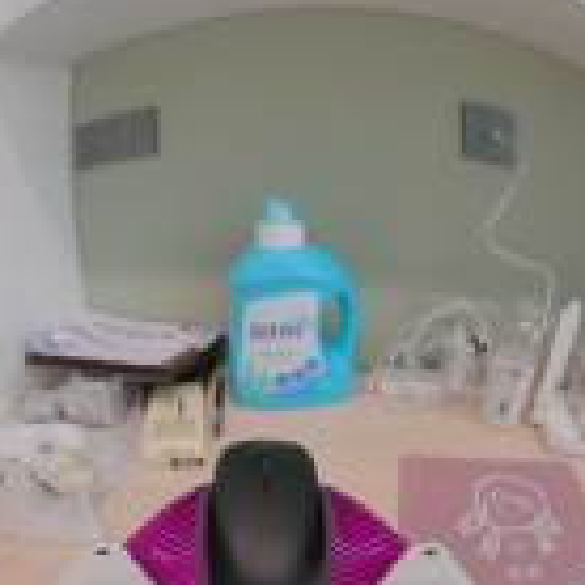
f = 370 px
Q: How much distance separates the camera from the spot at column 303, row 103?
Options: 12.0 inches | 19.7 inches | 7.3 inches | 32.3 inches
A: 19.7 inches
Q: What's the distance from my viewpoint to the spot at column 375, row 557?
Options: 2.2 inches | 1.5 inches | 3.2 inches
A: 3.2 inches
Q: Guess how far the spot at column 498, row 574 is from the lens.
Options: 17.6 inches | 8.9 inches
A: 8.9 inches
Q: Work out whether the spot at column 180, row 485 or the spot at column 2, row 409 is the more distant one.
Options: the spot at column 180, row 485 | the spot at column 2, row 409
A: the spot at column 2, row 409
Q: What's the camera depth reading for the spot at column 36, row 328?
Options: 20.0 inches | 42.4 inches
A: 20.0 inches
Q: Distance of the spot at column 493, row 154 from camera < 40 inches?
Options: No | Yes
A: Yes
